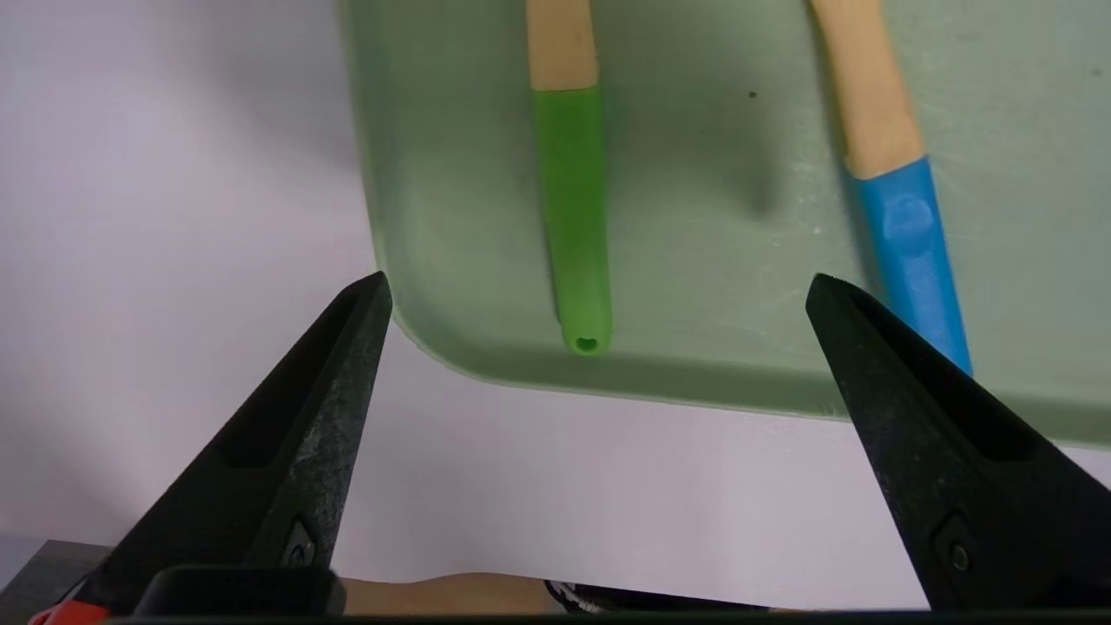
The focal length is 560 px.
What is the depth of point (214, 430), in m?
0.224
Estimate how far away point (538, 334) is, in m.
0.174
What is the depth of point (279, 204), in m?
0.160
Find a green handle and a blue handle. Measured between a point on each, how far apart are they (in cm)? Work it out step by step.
Green handle: at (572, 218), depth: about 13.7 cm
Blue handle: at (911, 233), depth: about 12.8 cm
Offset in the image plane: about 7.8 cm
Depth offset = 13.7 - 12.8 = 0.9 cm
Distance = sqrt(offset in the image plane^2 + depth offset^2) = sqrt(7.8^2 + 0.9^2) = 7.9 cm
